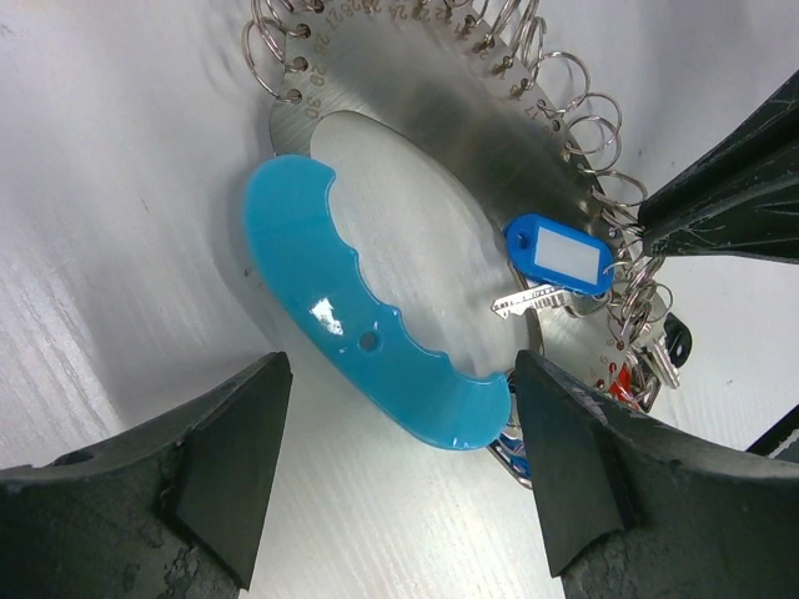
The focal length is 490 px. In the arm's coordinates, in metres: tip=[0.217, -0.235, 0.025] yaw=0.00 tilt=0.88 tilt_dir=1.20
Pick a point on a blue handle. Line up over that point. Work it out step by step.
Blue handle: pixel (362, 337)
Spot straight below the gripper: (399, 361)
Error right in the image: about -0.011 m
Error up in the image: about 0.009 m
Image right, in the arm's axes = (cos(yaw), sin(yaw)) = (cos(0.00), sin(0.00)) = (1.000, 0.000)
Image up, in the arm's axes = (-sin(yaw), cos(yaw)) = (0.000, 1.000)
Move = error right * image right + error up * image up = -0.011 * (1.000, 0.000) + 0.009 * (0.000, 1.000) = (-0.011, 0.009) m
Goal = tip + move = (0.217, -0.235) + (-0.011, 0.009) = (0.206, -0.226) m
Length of the move = sqrt((-0.011)^2 + 0.009^2) = 0.014 m
Lined up before moving (within 0.02 m)? 0.014 < 0.02, so yes
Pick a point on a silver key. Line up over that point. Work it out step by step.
Silver key: pixel (534, 298)
Spot straight below the gripper: (399, 361)
Error right in the image: about 0.057 m
Error up in the image: about 0.017 m
Image right, in the arm's axes = (cos(yaw), sin(yaw)) = (cos(0.00), sin(0.00)) = (1.000, 0.000)
Image up, in the arm's axes = (-sin(yaw), cos(yaw)) = (0.000, 1.000)
Move = error right * image right + error up * image up = 0.057 * (1.000, 0.000) + 0.017 * (0.000, 1.000) = (0.057, 0.017) m
Goal = tip + move = (0.217, -0.235) + (0.057, 0.017) = (0.274, -0.218) m
Length of the move = sqrt(0.057^2 + 0.017^2) = 0.059 m
Lined up before moving (within 0.02 m)? 0.059 >= 0.02, so no
